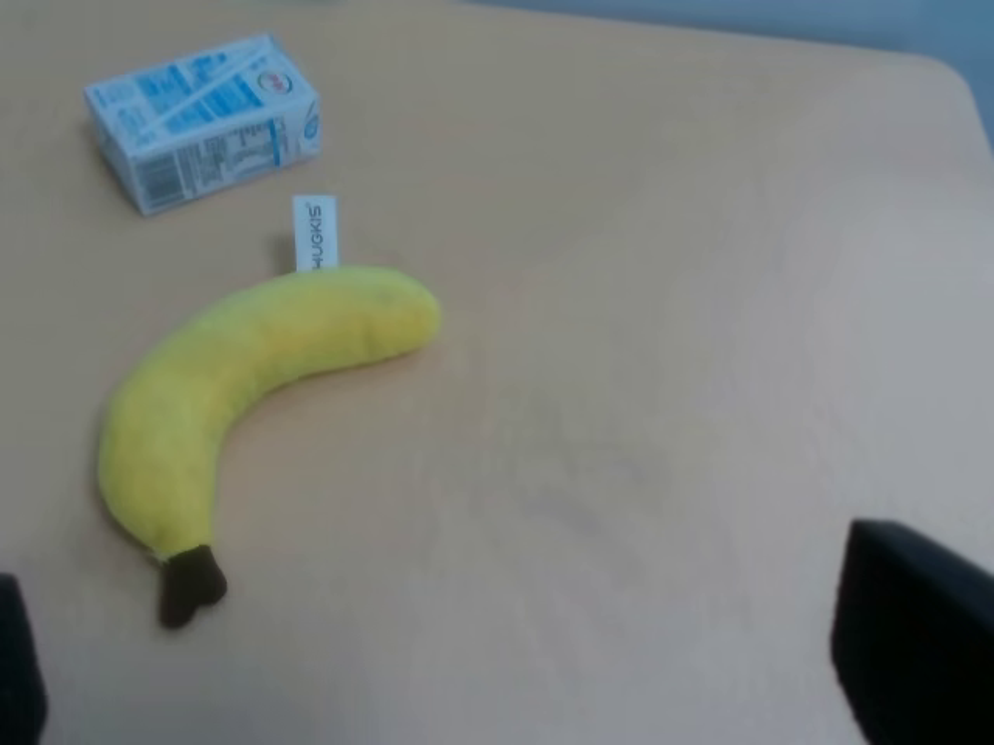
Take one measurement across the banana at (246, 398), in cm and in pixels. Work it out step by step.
True size: about 15.1 cm
Edge pixels: (133, 537), (354, 267)
Apparent size = sqrt((354 - 133)^2 + (537 - 267)^2) = 349 px
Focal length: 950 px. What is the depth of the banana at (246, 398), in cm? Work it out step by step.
Distance from the camera = focal length * true size / apparent size = 950 * 15.1 / 349 = 41.1 cm
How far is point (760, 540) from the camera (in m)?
0.41
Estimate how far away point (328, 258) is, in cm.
46.1
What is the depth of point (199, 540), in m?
0.38
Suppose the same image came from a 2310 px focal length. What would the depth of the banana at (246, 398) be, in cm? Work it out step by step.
Distance from the camera = focal length * true size / apparent size = 2310 * 15.1 / 349 = 99.9 cm
